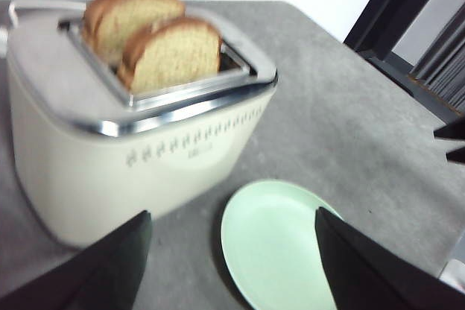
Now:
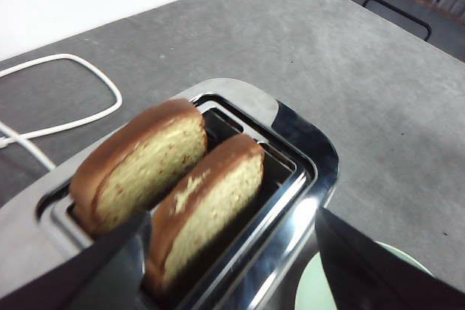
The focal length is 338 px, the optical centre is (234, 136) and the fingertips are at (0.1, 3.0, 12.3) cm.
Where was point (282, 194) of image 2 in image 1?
[229, 74]
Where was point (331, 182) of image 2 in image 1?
[267, 81]
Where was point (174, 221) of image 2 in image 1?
[148, 35]
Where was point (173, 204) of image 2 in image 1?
[149, 27]
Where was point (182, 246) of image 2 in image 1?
[150, 64]
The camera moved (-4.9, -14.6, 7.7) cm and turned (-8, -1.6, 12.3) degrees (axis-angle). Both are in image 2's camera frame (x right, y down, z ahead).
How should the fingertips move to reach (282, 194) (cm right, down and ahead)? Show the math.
In image 1: (229, 74)
Lens distortion: small
Without the rotation = (229, 74) rotated by (8, 1.6, -12.3) degrees = (220, 26)
Disparity in y = 26 − 194 = -168 px
Pixels from centre = 26 − 136 = -110 px
Depth = (focal length × move down − pixels from centre × move ahead) / disparity = (338 × (-14.6) − (-110) × 7.7) / (-168) = (-4934.8 − (-847)) / (-168) = -4087.8 / (-168) = 24.3 cm
Right of the camera = (x − centre x) × depth / focal length = (282 − 234) × 24.3 / 338 = 3.5 cm
Down from the camera = (y − centre y) × depth / focal length = (194 − 136) × 24.3 / 338 = 4.2 cm
Offset = (right, down, depth) − fingertips = (3.5, 4.2, 24.3) − (0.1, 3.0, 12.3) = (3.4, 1.2, 12.0) cm
Would closing now pinch that exact spot? no
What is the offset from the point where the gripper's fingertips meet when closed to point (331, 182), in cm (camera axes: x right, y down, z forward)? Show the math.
In image 1: (267, 81)
Lens distortion: small
Without the rotation = (267, 81) rotated by (8, 1.6, -12.3) degrees = (260, 24)
Disparity in y = 24 − 182 = -158 px
Pixels from centre = 24 − 136 = -112 px
Depth = (focal length × move down − pixels from centre × move ahead) / disparity = (338 × (-14.6) − (-112) × 7.7) / (-158) = (-4934.8 − (-862.4)) / (-158) = -4072.4 / (-158) = 25.8 cm
Right of the camera = (x − centre x) × depth / focal length = (331 − 234) × 25.8 / 338 = 7.4 cm
Down from the camera = (y − centre y) × depth / focal length = (182 − 136) × 25.8 / 338 = 3.5 cm
Offset = (right, down, depth) − fingertips = (7.4, 3.5, 25.8) − (0.1, 3.0, 12.3) = (7.3, 0.5, 13.5) cm
Would closing now pinch that exact spot? no
